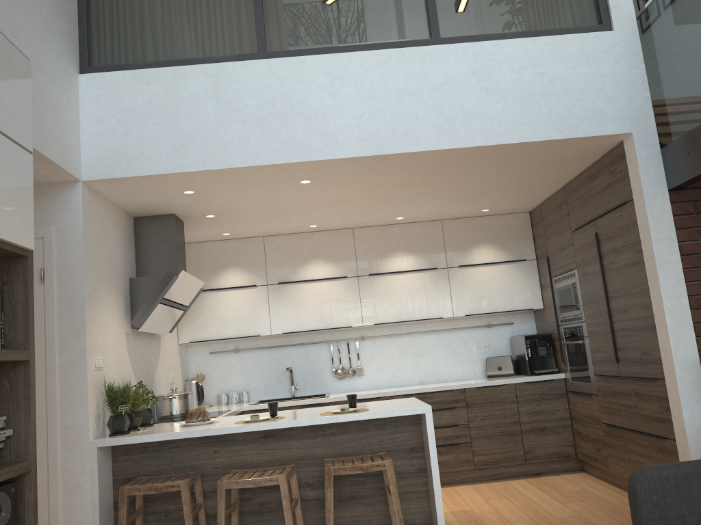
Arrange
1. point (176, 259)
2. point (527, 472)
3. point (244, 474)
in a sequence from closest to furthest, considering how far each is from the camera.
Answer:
1. point (244, 474)
2. point (176, 259)
3. point (527, 472)

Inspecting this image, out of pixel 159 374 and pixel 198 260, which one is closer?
pixel 159 374

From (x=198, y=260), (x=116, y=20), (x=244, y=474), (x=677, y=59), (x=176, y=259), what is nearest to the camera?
(x=244, y=474)

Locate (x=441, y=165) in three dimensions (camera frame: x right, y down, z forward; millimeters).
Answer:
(618, -660, 4136)

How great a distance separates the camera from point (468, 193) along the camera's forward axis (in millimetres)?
4974

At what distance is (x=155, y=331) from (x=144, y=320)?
15.3 inches

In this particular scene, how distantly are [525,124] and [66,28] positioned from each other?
2.90 metres

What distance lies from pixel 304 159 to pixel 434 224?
7.77ft

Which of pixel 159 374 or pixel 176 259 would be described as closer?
pixel 176 259

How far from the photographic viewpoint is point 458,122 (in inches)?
151

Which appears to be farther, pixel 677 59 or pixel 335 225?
pixel 335 225

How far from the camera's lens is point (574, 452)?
5288 mm

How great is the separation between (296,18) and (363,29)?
0.44 metres

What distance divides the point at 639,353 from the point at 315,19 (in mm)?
3066

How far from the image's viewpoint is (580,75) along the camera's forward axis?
12.8 ft

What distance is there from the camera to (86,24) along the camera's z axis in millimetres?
3909

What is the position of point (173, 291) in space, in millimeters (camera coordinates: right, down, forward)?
(-1306, 215, 4481)

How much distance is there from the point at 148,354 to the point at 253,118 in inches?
82.6

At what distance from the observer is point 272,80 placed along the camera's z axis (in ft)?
12.6

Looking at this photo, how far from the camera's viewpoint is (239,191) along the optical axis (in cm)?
426

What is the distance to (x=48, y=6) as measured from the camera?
3.48 m

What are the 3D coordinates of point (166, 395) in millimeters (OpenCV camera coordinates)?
(-1390, 1007, 4592)

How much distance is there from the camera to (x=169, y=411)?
458 cm
